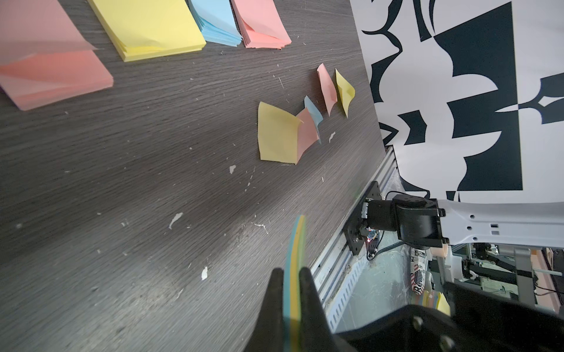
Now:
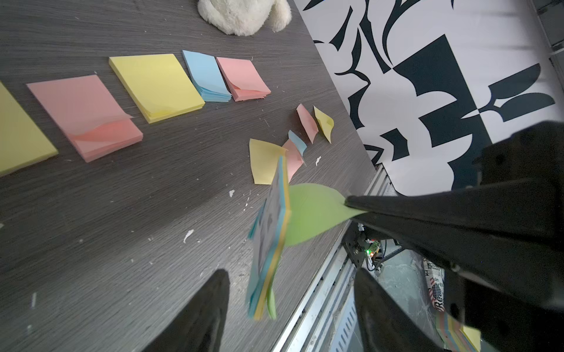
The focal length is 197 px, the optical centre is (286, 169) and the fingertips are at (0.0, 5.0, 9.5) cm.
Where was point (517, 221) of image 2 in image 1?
out of view
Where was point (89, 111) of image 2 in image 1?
[19, 29]
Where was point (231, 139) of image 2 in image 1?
[236, 99]
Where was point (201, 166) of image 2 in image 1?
[196, 132]
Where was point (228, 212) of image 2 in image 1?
[226, 193]
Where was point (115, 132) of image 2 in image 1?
[66, 69]
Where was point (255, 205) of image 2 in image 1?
[258, 185]
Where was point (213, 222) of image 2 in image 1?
[208, 204]
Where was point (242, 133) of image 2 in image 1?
[251, 92]
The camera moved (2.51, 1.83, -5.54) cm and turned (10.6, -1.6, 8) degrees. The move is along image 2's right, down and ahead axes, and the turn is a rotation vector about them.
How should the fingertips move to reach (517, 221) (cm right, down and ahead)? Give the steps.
Same point in image 1: out of view, so can't triangulate
Depth by eye ~ 7.6 cm
Right of the camera = (x - centre x) * depth / focal length = (517 - 286) * 7.6 / 197 = 8.9 cm
Down from the camera = (y - centre y) * depth / focal length = (221 - 169) * 7.6 / 197 = 2.0 cm
Offset = (right, down, depth) - fingertips = (8.9, 2.0, 7.6) - (0.0, 5.0, 9.5) = (8.9, -3.0, -1.9) cm
Is that point where the fingertips would close? no
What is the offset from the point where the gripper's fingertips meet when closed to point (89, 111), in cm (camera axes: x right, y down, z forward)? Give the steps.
Same point in image 1: (19, 29)
Lens distortion: small
Without the rotation = (19, 29) rotated by (-10.6, 1.6, -8) degrees = (43, 114)
Shift in x = 43 - 89 = -46 px
Pixels from centre = 43 - 286 = -243 px
Depth = (focal length * move right - pixels from centre * move ahead) / shift = (197 * 2.51 - (-243) * (-5.54)) / (-46) = (494.47 - 1346.22) / (-46) = -851.75 / (-46) = 18.5 cm
Right of the camera ~ -18.6 cm
Down from the camera ~ -5.1 cm
Offset = (right, down, depth) - fingertips = (-18.6, -5.1, 18.5) - (0.0, 5.0, 9.5) = (-18.6, -10.1, 9.0) cm
Is that point where the fingertips would close? no
